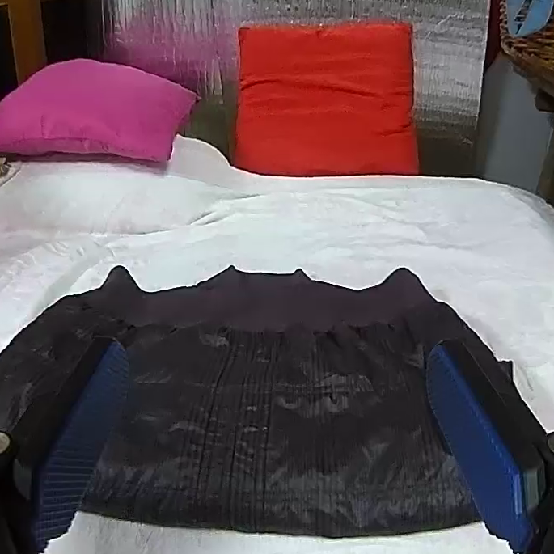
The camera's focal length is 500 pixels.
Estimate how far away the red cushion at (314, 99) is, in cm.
111.9
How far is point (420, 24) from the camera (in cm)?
109.1
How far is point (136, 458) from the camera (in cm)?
34.9
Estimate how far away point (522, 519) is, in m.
0.06
